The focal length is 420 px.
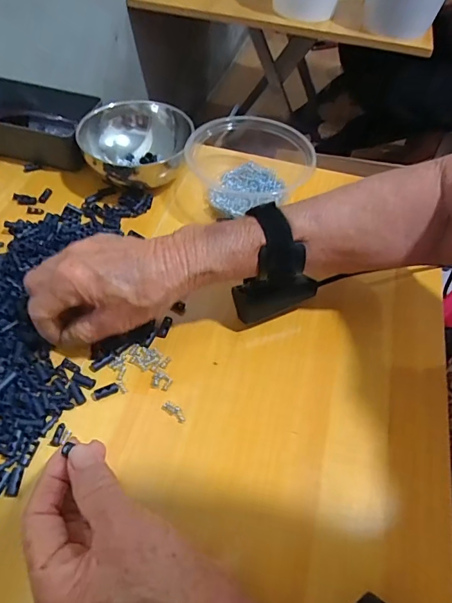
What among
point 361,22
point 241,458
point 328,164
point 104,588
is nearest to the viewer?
point 104,588

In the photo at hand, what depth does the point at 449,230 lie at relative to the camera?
317mm

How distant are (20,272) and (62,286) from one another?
0.12m

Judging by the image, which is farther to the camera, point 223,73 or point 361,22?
point 223,73

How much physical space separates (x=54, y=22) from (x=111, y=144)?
364 millimetres

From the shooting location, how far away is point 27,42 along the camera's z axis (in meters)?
0.62

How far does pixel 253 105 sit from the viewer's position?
1125mm

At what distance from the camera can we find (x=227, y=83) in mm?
1370

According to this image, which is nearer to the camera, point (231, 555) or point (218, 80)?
point (231, 555)

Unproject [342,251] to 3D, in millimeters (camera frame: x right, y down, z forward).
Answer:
(90, -39, 325)

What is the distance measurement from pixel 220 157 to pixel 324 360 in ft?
0.99

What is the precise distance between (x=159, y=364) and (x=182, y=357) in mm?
20

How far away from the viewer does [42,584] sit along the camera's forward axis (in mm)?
203

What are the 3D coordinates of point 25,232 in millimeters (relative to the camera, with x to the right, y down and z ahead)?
(-200, -69, 418)

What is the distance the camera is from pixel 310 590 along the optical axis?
262 mm

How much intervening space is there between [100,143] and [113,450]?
0.33m

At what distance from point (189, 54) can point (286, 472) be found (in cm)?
125.6

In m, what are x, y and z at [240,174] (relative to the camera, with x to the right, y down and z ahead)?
(0.017, -0.151, 0.498)

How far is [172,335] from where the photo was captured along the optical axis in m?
0.37

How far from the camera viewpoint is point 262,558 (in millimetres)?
274

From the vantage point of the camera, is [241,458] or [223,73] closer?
[241,458]

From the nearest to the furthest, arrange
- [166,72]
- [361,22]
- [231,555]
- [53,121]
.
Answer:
1. [231,555]
2. [53,121]
3. [361,22]
4. [166,72]

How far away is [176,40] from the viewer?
46.09 inches
